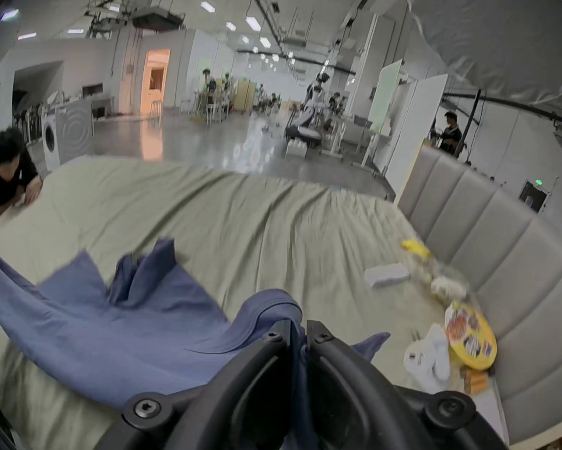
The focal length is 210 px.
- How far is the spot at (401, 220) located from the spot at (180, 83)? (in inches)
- 288.6 inches
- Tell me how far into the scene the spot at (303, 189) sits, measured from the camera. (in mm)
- 885 millimetres
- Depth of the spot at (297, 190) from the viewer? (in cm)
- 87.2 centimetres
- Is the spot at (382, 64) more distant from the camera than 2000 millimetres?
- Yes
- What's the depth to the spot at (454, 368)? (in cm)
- 26.5 centimetres
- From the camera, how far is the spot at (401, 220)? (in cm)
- 80.9 centimetres
